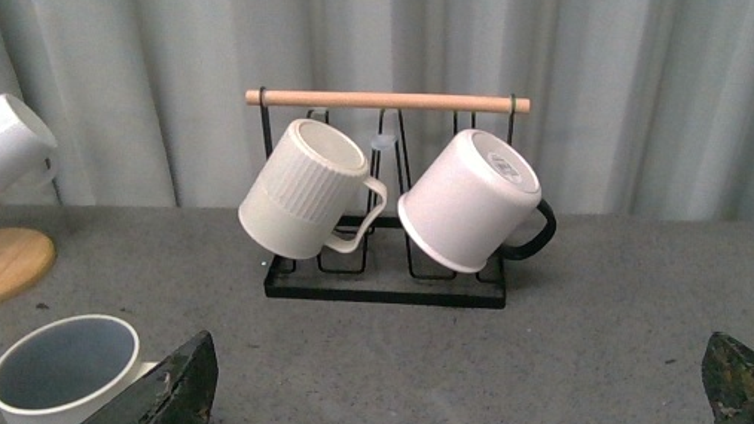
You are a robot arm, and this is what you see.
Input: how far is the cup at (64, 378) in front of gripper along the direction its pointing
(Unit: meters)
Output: 0.199 meters
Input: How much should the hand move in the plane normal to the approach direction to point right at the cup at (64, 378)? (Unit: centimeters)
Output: 22.6 centimeters to the left; 21.3 centimeters down
